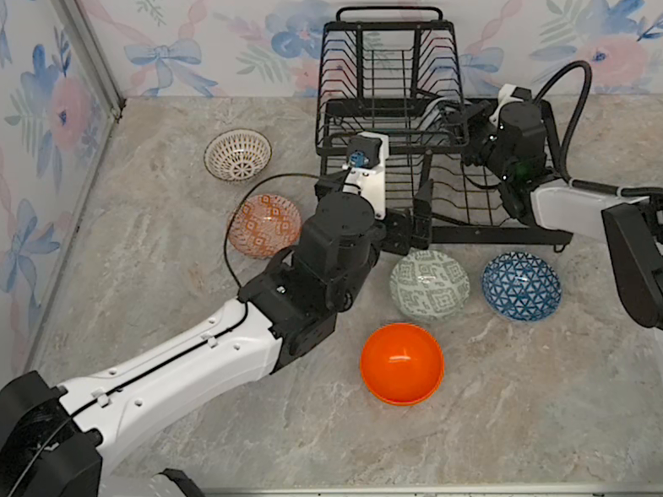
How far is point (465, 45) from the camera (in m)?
1.17
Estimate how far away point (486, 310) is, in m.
0.96
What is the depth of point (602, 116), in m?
1.21
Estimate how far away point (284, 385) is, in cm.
88.3
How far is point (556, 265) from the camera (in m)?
1.01
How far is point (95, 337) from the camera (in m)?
0.93
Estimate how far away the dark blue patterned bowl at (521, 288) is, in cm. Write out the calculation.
Opposite edges: (480, 288), (562, 288)
Actual size ~ 12.0 cm
Size in the image = 562 - 480 = 82 px
Focal length ~ 630 px
Depth = focal length * actual size / size in the image = 630 * 12.0 / 82 = 92.2 cm
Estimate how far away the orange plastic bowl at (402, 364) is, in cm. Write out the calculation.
Opposite edges: (364, 345), (439, 383)
Actual size ~ 11.2 cm
Size in the image = sqrt((439 - 364)**2 + (383 - 345)**2) = 84 px
Depth = focal length * actual size / size in the image = 630 * 11.2 / 84 = 84.0 cm
